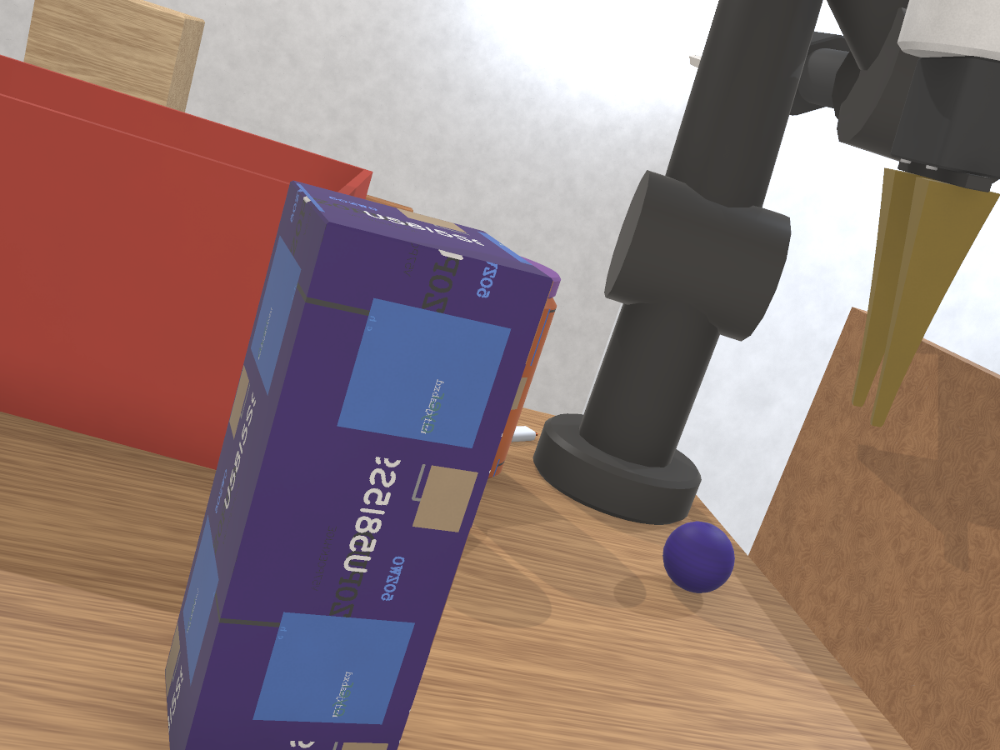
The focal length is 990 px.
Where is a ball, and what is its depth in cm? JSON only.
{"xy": [698, 557], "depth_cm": 59.4}
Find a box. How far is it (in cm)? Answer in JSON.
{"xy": [347, 476], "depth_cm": 30.8}
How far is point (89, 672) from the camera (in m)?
0.37
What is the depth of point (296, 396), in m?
0.29
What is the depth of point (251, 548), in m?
0.30
